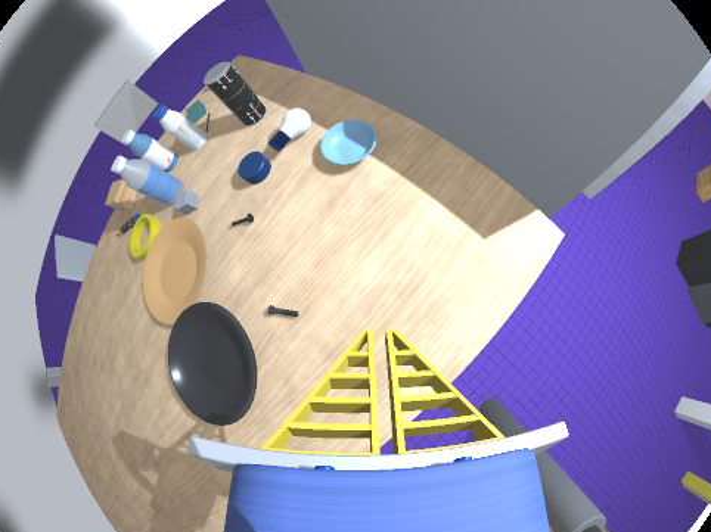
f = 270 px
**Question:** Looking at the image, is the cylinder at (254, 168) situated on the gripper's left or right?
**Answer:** Left

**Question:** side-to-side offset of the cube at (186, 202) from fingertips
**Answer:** Left by 29.7 cm

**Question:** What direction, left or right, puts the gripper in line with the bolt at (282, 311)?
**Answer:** Left

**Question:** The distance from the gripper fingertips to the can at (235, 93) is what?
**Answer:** 44.4 cm

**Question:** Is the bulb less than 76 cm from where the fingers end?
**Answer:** Yes

